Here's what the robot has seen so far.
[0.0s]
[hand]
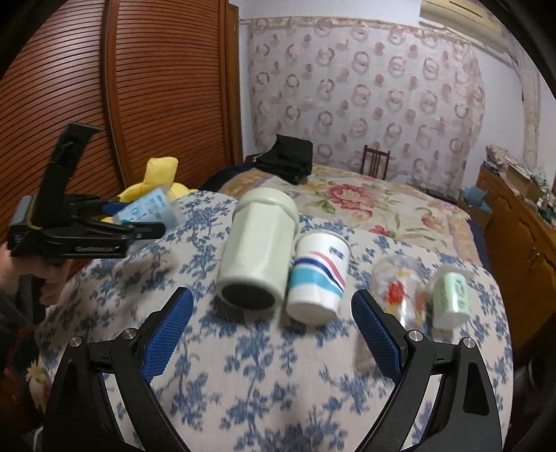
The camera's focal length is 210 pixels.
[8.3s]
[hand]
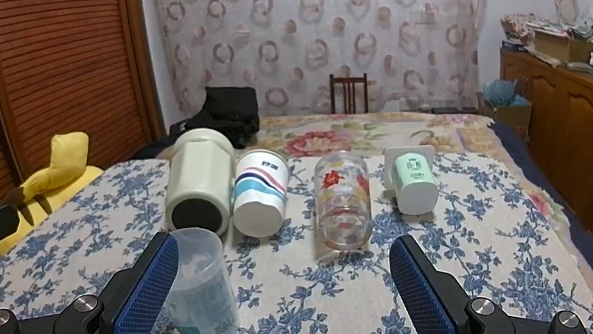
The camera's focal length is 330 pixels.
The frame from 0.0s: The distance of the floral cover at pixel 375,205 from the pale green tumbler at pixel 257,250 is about 92.5 centimetres.
